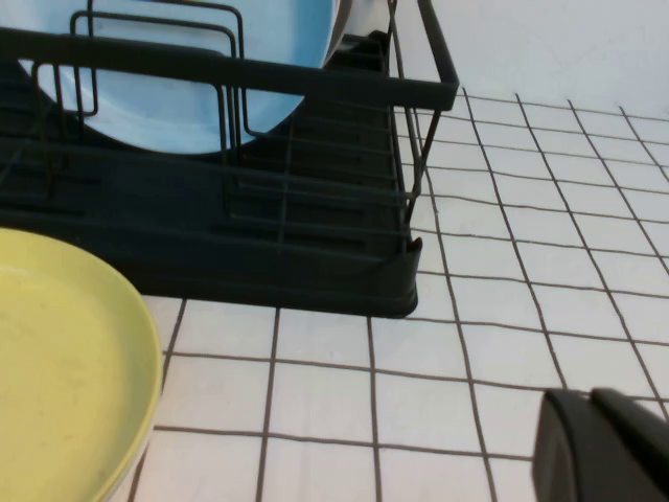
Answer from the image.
The spot at pixel [562, 321] closer than 0.2 m to the lens? (yes/no)
no
How far does the camera sit from the spot at pixel [63, 219]?
approximately 0.352 m
How far from the camera would you say the spot at pixel [324, 122] is?
approximately 0.489 m
Depth of the spot at pixel [532, 246] from the viewer?
approximately 0.436 m
What depth does the camera see the spot at pixel [165, 412] at?
approximately 0.296 m
